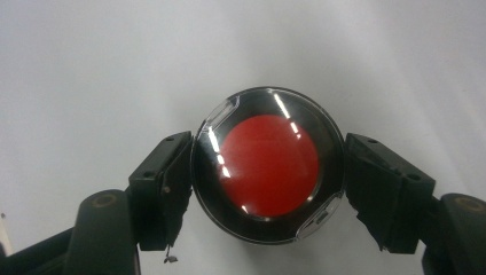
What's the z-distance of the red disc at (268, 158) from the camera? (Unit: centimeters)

8.2 centimeters

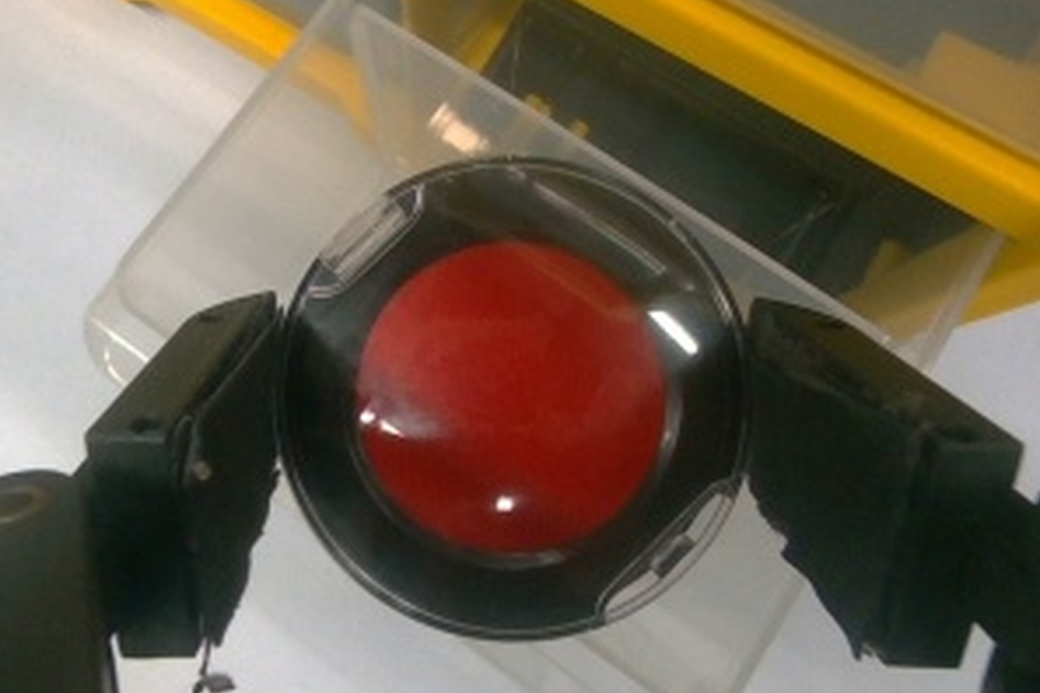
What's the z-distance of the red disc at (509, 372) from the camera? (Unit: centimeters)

8.3 centimeters

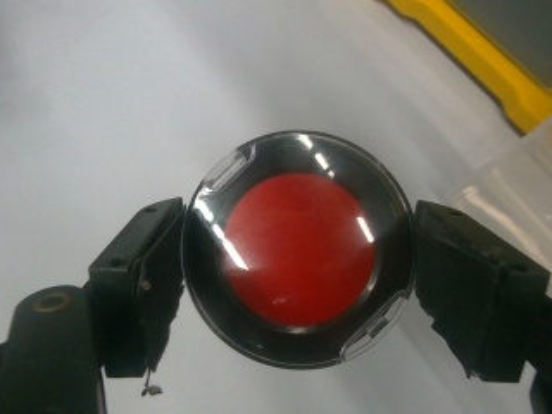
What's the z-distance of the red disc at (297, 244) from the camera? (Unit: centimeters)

8.3 centimeters

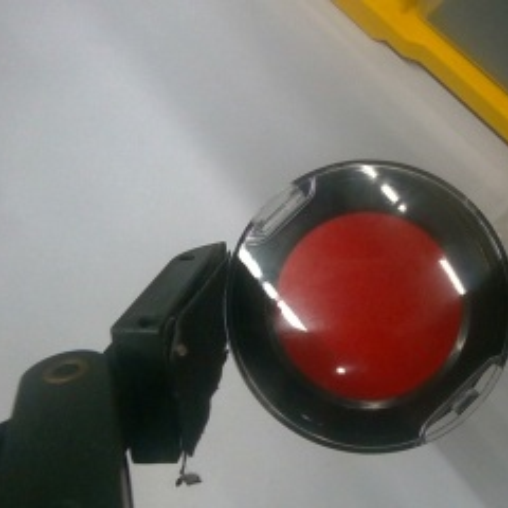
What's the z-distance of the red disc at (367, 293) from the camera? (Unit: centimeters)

8.2 centimeters

